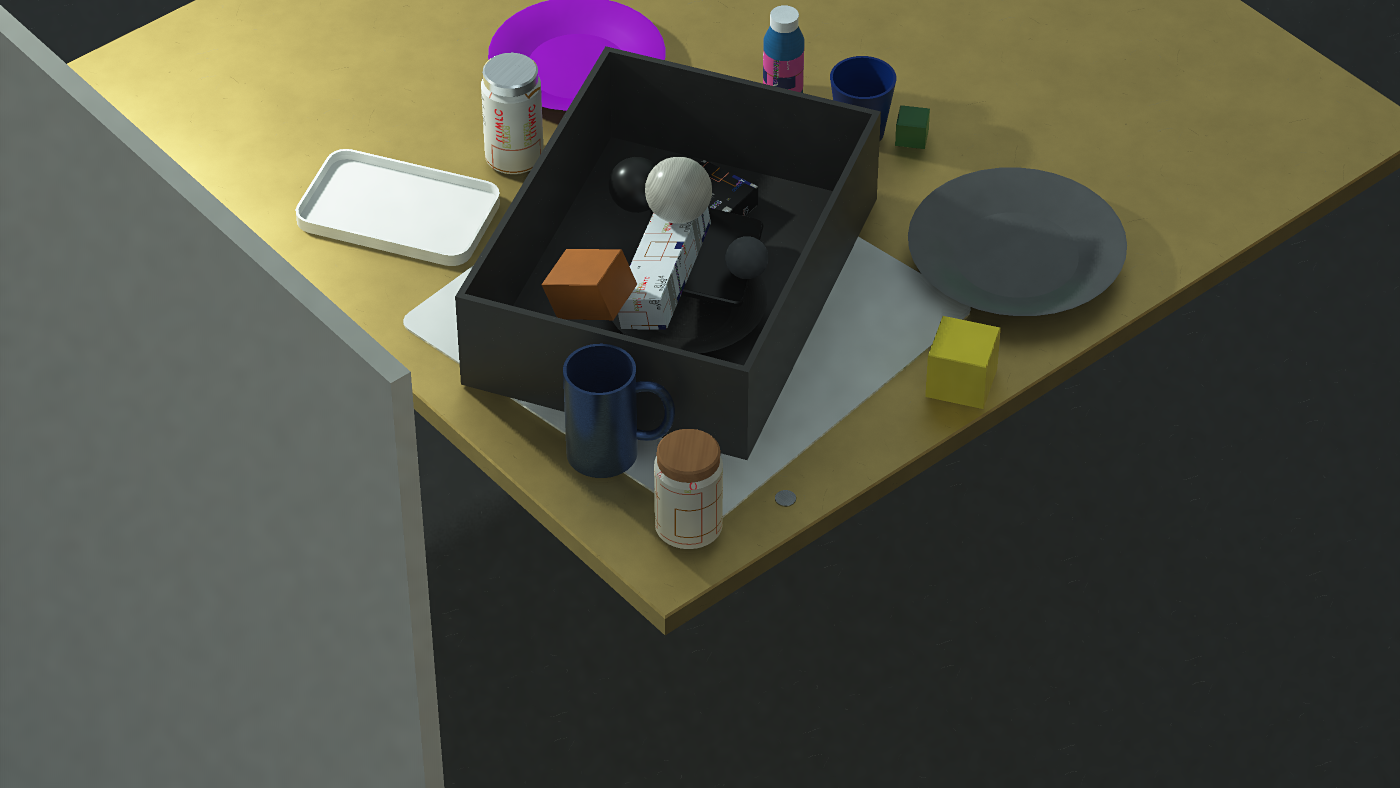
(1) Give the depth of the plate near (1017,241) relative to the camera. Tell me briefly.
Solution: Around 3.71 m.
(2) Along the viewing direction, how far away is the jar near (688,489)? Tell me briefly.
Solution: The depth is 3.35 m.
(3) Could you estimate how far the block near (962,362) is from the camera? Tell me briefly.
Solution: Its depth is about 3.51 m.
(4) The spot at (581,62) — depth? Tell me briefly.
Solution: Depth: 3.91 m.
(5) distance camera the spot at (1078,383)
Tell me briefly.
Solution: Depth: 4.85 m.
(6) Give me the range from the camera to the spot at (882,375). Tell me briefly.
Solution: Close to 3.57 m.
